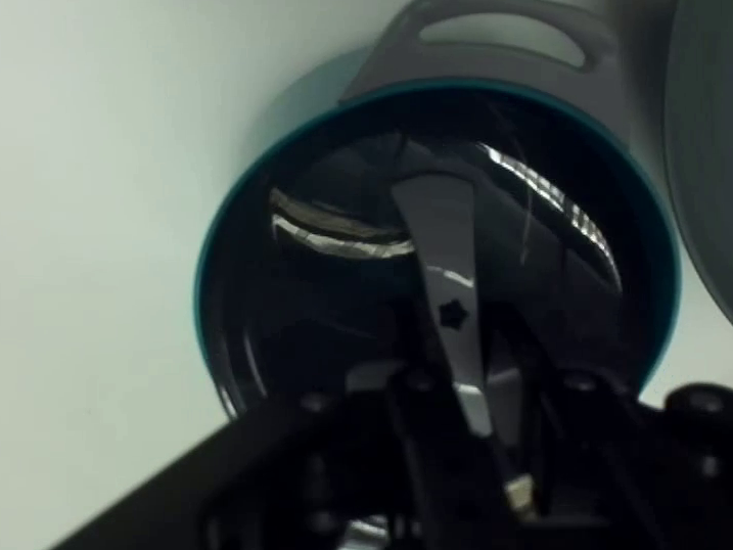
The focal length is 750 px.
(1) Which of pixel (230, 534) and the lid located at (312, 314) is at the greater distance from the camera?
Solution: the lid located at (312, 314)
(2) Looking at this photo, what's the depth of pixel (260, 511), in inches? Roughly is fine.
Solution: about 4 in
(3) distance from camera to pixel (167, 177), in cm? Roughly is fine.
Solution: about 25 cm
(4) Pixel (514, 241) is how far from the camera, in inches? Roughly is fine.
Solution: about 7 in
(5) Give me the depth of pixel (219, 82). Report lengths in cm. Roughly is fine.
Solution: about 24 cm
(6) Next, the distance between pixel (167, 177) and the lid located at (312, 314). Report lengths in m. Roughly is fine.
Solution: about 0.09 m
